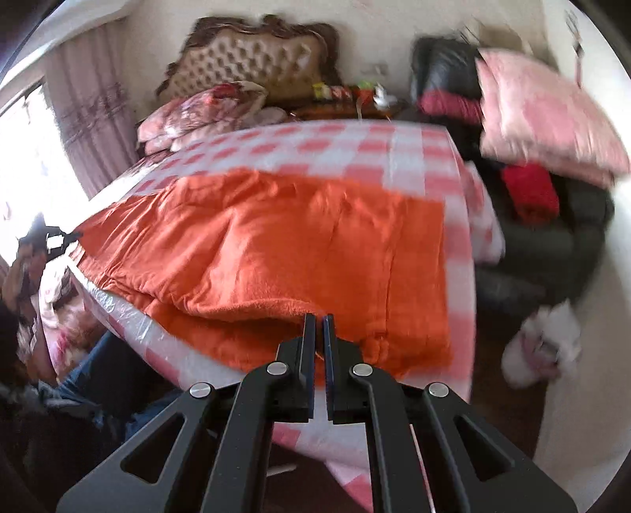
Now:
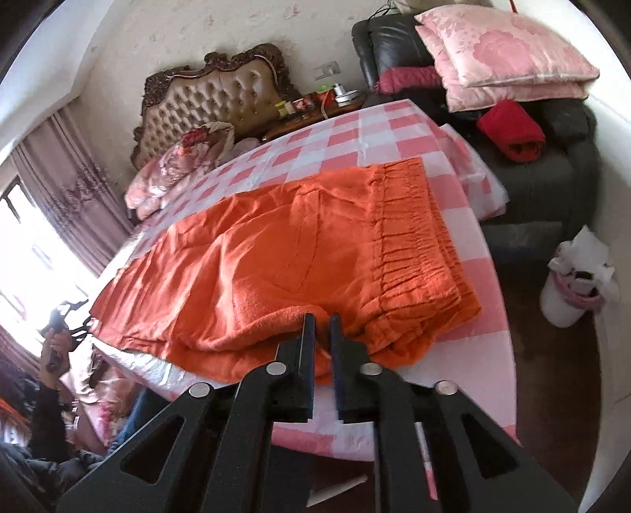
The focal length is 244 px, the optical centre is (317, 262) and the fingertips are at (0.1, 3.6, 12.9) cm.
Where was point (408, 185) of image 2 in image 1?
[426, 226]
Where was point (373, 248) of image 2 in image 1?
[381, 273]
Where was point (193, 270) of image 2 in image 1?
[195, 233]
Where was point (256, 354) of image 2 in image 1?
[247, 336]
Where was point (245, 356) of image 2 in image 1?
[235, 337]
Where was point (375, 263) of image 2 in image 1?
[379, 288]
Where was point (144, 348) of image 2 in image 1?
[127, 296]
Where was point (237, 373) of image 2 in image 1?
[223, 352]
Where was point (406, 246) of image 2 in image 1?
[410, 281]
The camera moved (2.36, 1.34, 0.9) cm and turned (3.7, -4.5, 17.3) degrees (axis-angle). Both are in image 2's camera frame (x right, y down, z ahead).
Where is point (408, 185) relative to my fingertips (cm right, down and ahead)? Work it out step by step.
Same point in image 1: (426, 226)
Lens distortion: small
Without the rotation = (426, 226) rotated by (-3.7, 4.5, -17.3) degrees = (434, 206)
Shift in x = 434 − 408 = 26 px
Pixels from centre = 434 − 317 = 117 px
Depth = (focal length × move right − pixels from centre × move ahead) / shift = (244 × 2.36 − 117 × 0.9) / 26 = (575.84 − 105.3) / 26 = 470.54 / 26 = 18.1 cm
Right of the camera ≈ 7.4 cm
Down from the camera ≈ -6.2 cm
From the fingertips = (right, down, depth) − fingertips = (7.4, -6.2, 18.1) − (0.1, 3.6, 12.9) = (7.3, -9.8, 5.2) cm
If I closed now, would that point be between the fingertips? no
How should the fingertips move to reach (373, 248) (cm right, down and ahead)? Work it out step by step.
Same point in image 1: (381, 273)
Lens distortion: small
Without the rotation = (381, 273) rotated by (-3.7, 4.5, -17.3) degrees = (405, 266)
Shift in x = 405 − 373 = 32 px
Pixels from centre = 405 − 317 = 88 px
Depth = (focal length × move right − pixels from centre × move ahead) / shift = (244 × 2.36 − 88 × 0.9) / 32 = (575.84 − 79.2) / 32 = 496.64 / 32 = 15.5 cm
Right of the camera = (x − centre x) × depth / focal length = (373 − 317) × 15.5 / 244 = 3.6 cm
Down from the camera = (y − centre y) × depth / focal length = (248 − 262) × 15.5 / 244 = -0.9 cm
From the fingertips = (right, down, depth) − fingertips = (3.6, -0.9, 15.5) − (0.1, 3.6, 12.9) = (3.5, -4.5, 2.6) cm
If I closed now, would that point be between the fingertips? no
